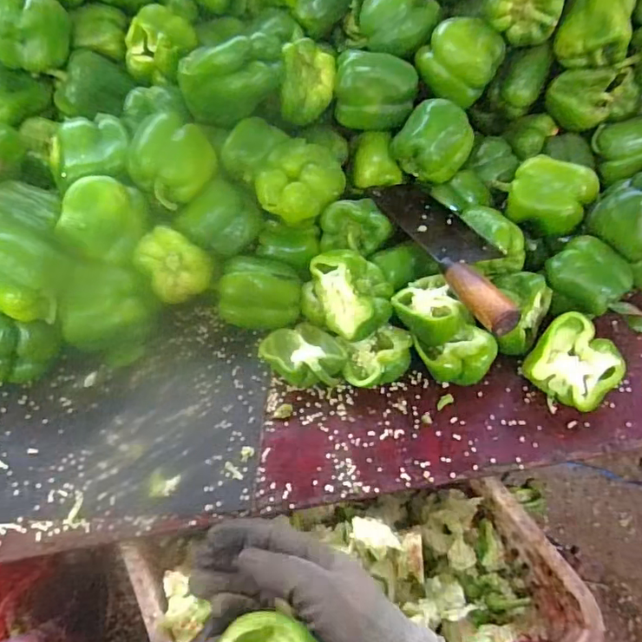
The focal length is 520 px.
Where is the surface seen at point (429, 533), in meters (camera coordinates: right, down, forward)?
(0.116, 0.226, 0.553)

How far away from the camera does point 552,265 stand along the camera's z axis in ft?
2.021

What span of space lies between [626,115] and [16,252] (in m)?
0.737

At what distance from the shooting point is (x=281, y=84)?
61.9 cm

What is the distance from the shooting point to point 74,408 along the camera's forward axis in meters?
0.587

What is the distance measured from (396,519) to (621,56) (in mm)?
621

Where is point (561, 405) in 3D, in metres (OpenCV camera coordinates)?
(0.264, 0.093, 0.569)

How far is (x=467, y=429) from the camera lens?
558 millimetres

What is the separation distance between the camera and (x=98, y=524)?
1.647ft

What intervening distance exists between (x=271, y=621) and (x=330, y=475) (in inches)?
9.94

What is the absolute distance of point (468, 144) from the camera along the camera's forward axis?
632 millimetres

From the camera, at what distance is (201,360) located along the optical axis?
24.22 inches

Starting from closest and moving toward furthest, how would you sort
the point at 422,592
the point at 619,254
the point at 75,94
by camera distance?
the point at 422,592, the point at 619,254, the point at 75,94

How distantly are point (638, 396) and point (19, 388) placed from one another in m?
0.710

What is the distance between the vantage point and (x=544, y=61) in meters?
0.675

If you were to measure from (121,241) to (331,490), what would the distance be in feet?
1.189

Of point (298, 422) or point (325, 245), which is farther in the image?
point (325, 245)

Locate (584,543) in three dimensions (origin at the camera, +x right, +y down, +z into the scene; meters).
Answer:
(0.393, 0.333, 0.775)

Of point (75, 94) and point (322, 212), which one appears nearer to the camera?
point (322, 212)

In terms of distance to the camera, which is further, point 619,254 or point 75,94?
point 75,94

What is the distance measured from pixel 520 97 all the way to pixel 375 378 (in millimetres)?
442

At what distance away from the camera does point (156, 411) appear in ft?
1.882

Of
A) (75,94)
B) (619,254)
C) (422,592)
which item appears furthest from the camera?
(75,94)
